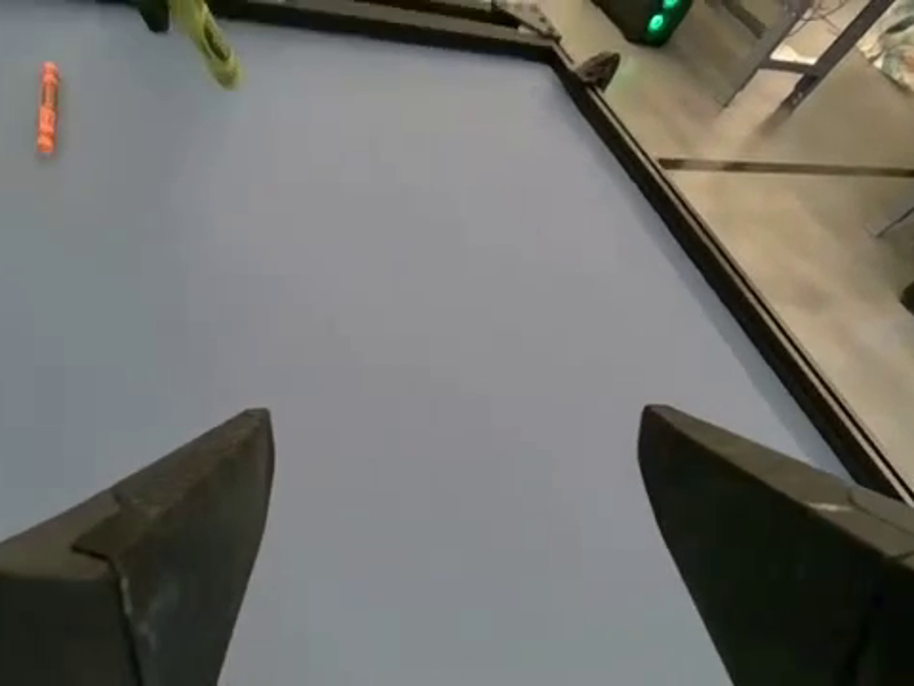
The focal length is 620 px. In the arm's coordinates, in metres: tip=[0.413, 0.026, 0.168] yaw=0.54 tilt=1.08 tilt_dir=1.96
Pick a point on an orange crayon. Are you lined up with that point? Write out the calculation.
Orange crayon: pixel (46, 122)
Going straight down, the gripper lands at: (302, 662)
Error right in the image ≈ -0.180 m
Error up in the image ≈ 0.271 m
Image right, in the arm's axes = (cos(yaw), sin(yaw)) = (cos(0.54), sin(0.54)) = (0.858, 0.514)
Image up, in the arm's axes = (-sin(yaw), cos(yaw)) = (-0.514, 0.858)
Move = error right × image right + error up × image up = -0.180 × (0.858, 0.514) + 0.271 × (-0.514, 0.858) = (-0.294, 0.140) m
New position = tip + move = (0.413, 0.026) + (-0.294, 0.140) = (0.119, 0.166) m
Distance to move = √((-0.294)² + 0.140²) = 0.326 m
Lined up (within 0.02 m)? 0.326 ≥ 0.02, so no
